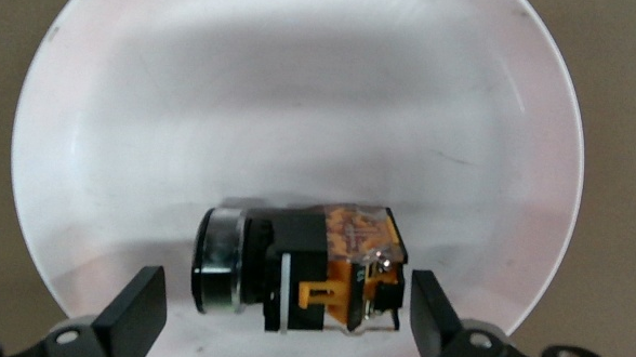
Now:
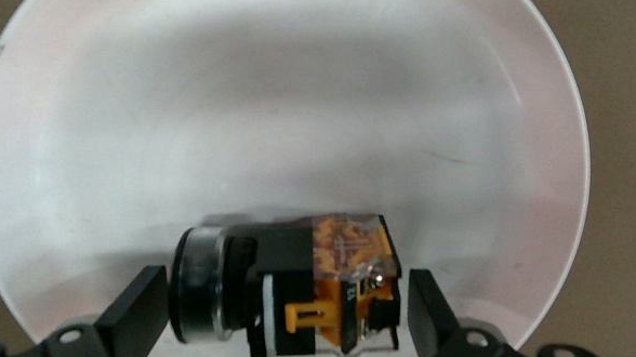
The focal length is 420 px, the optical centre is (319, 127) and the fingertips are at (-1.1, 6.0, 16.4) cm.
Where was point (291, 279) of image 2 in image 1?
[307, 259]
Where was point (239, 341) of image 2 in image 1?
[255, 314]
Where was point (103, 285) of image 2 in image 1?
[124, 258]
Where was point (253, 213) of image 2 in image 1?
[269, 199]
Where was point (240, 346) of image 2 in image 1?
[255, 319]
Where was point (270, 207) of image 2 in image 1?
[285, 194]
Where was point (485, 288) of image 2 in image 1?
[480, 280]
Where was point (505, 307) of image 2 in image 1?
[499, 296]
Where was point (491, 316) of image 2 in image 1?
[487, 304]
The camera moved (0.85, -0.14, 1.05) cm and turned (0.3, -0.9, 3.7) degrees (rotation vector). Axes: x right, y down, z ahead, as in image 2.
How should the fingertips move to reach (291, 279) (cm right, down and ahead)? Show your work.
Same point in image 1: (307, 259)
Lens distortion: small
Corrected for the turn = (307, 259) rotated by (-0.3, 0.9, -3.7) degrees = (322, 262)
Parallax in x = 322 - 291 = 31 px
Pixels from centre = 322 - 319 = 3 px
Depth = (focal length * move right - pixels from centre * move ahead) / parallax = (420 * 0.85 - 3 * 1.05) / 31 = (357 - 3.15) / 31 = 353.85 / 31 = 11.4 cm
Right of the camera = (x - centre x) * depth / focal length = (291 - 319) * 11.4 / 420 = -0.8 cm
Down from the camera = (y - centre y) * depth / focal length = (279 - 127) * 11.4 / 420 = 4.1 cm
From the fingertips = (right, down, depth) - fingertips = (-0.8, 4.1, 11.4) - (-1.1, 6.0, 16.4) = (0.3, -1.9, -5.0) cm
Would the fingertips close on that exact spot? no
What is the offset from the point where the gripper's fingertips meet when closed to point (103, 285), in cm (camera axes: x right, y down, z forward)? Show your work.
Same point in image 1: (124, 258)
Lens distortion: small
Corrected for the turn = (124, 258) rotated by (-0.3, 0.9, -3.7) degrees = (140, 272)
Parallax in x = 140 - 103 = 37 px
Pixels from centre = 140 - 319 = -179 px
Depth = (focal length * move right - pixels from centre * move ahead) / parallax = (420 * 0.85 - (-179) * 1.05) / 37 = (357 - (-187.95)) / 37 = 544.95 / 37 = 14.7 cm
Right of the camera ≈ -7.7 cm
Down from the camera ≈ 5.6 cm
From the fingertips = (right, down, depth) - fingertips = (-7.7, 5.6, 14.7) - (-1.1, 6.0, 16.4) = (-6.6, -0.4, -1.7) cm
Would the fingertips close on that exact spot? no
